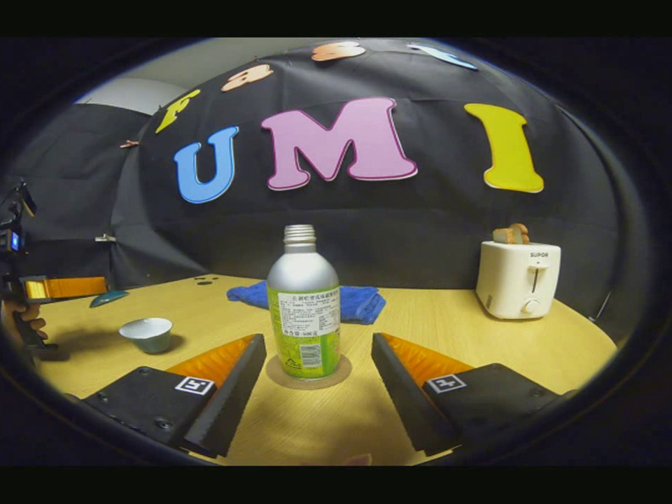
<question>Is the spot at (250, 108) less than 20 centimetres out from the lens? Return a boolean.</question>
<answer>False</answer>
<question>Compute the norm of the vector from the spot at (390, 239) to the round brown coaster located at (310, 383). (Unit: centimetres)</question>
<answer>40.8</answer>
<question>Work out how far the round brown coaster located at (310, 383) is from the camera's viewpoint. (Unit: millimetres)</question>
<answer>209</answer>
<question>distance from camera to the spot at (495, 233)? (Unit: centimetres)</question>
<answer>39.1</answer>
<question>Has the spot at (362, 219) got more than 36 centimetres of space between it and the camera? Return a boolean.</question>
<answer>True</answer>
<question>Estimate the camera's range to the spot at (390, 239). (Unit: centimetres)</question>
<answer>52.5</answer>
